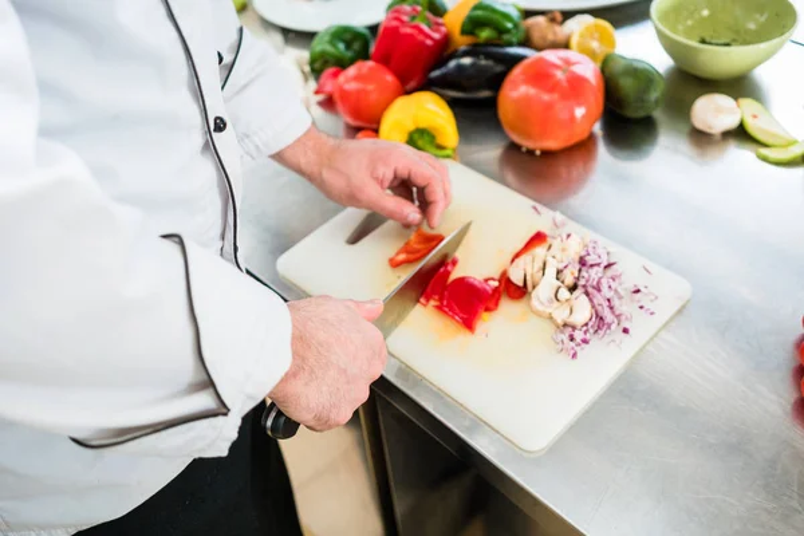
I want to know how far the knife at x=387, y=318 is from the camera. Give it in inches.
About 39.7 in.
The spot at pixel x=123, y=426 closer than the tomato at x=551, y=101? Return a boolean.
True
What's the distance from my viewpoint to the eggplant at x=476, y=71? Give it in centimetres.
About 122.8 cm.
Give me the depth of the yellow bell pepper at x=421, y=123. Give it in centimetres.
About 120.0 cm.
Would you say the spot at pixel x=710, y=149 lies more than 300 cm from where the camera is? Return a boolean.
False
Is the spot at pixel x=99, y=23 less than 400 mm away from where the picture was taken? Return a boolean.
False
